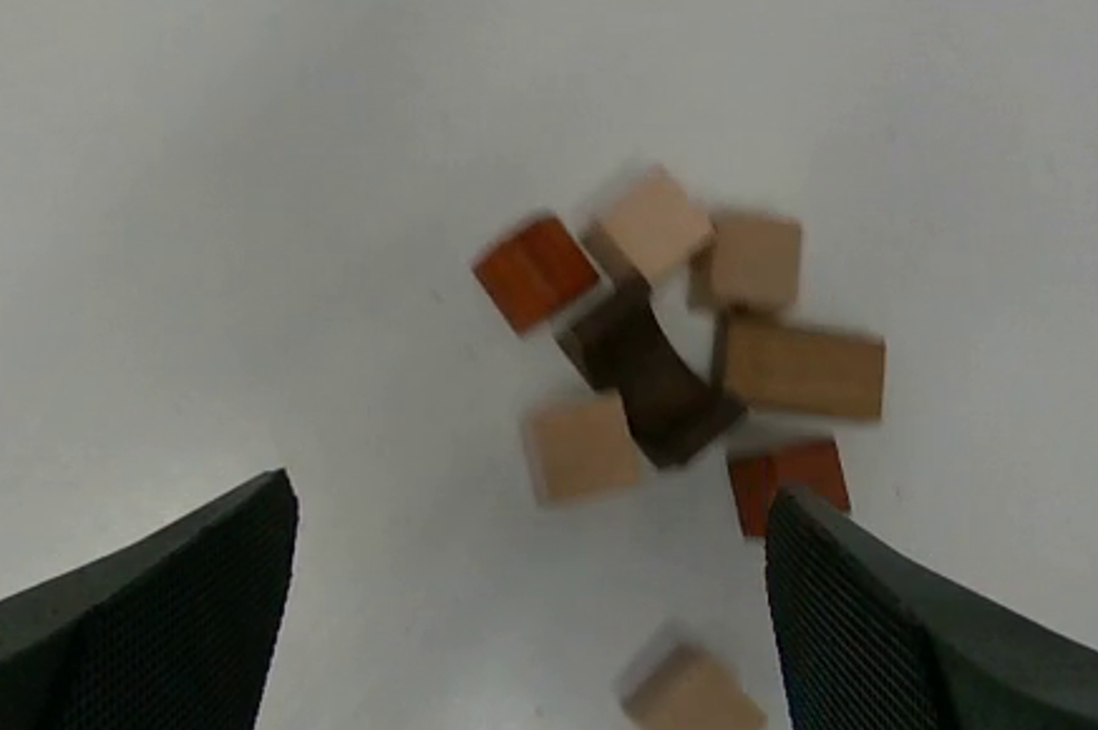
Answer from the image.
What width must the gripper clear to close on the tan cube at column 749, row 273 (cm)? 3.5cm
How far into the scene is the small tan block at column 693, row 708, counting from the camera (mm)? 299mm
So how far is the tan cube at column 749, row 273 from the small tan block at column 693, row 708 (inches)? 5.5in
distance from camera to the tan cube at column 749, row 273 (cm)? 32.3cm
